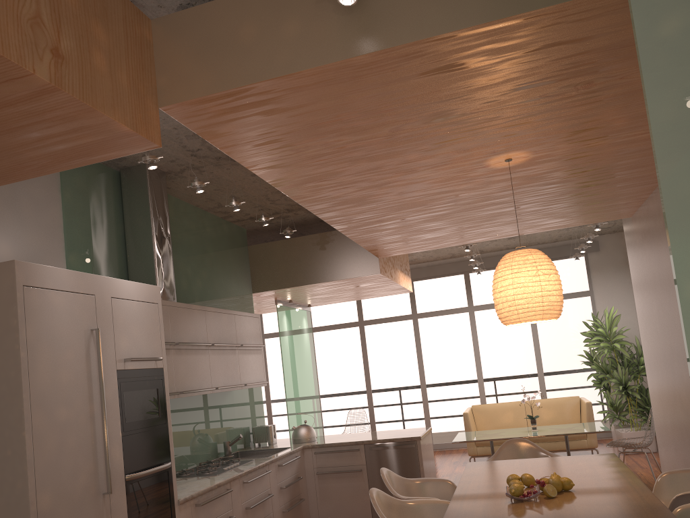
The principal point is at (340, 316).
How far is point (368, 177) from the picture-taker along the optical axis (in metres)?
3.77

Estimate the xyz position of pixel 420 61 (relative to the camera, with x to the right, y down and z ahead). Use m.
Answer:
(0.32, -1.03, 2.39)

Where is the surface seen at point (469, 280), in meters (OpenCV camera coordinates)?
(2.32, -0.66, 10.66)

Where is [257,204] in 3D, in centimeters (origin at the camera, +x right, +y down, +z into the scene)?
(-86, -116, 616)

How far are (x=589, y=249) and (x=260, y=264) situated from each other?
237 inches

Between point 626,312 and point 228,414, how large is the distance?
7.14 metres

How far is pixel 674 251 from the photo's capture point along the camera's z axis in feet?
3.29

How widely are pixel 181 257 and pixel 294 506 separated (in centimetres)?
254

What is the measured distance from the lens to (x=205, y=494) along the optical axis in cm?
411

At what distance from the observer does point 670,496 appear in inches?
153

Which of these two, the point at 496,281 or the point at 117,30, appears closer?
the point at 117,30

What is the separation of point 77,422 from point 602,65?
3.01 metres

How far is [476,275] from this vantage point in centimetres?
1065

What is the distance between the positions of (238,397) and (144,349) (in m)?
2.77

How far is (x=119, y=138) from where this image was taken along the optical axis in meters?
2.39

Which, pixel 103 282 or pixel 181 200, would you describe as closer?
pixel 103 282

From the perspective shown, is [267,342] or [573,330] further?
[267,342]

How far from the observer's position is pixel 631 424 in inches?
363

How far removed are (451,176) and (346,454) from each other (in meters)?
3.07

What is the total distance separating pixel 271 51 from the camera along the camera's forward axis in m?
2.41

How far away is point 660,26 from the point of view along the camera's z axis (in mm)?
1028

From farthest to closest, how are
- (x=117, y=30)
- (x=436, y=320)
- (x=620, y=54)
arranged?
(x=436, y=320)
(x=620, y=54)
(x=117, y=30)

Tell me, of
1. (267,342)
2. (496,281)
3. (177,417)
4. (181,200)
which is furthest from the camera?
(267,342)
